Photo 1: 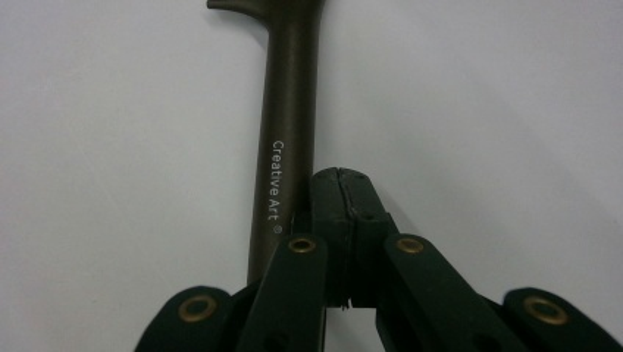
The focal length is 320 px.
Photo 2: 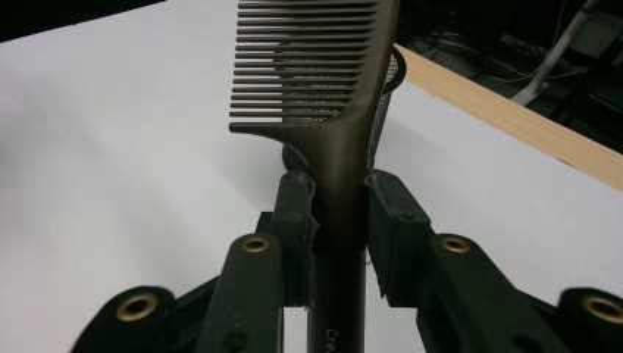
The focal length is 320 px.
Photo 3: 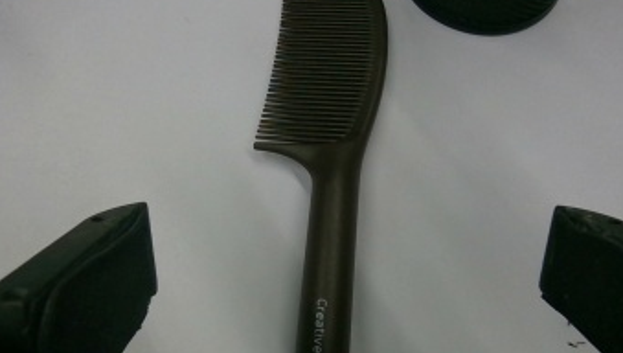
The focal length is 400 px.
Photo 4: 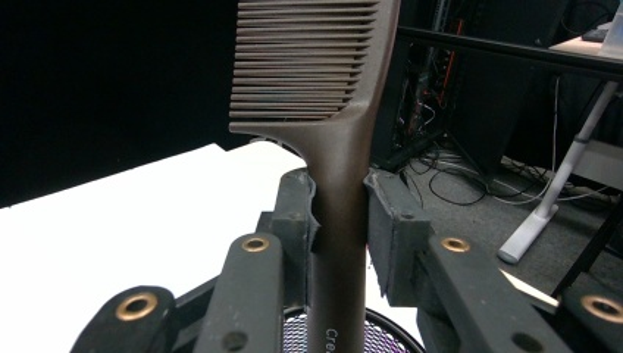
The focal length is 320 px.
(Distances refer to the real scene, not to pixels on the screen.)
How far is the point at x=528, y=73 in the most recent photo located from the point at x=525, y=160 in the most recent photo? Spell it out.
Fifty-four centimetres
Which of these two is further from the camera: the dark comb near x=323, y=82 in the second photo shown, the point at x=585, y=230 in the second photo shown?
The point at x=585, y=230 in the second photo shown
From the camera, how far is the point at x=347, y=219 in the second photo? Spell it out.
Eight centimetres
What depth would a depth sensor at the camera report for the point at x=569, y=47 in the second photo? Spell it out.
One hundred twenty-three centimetres
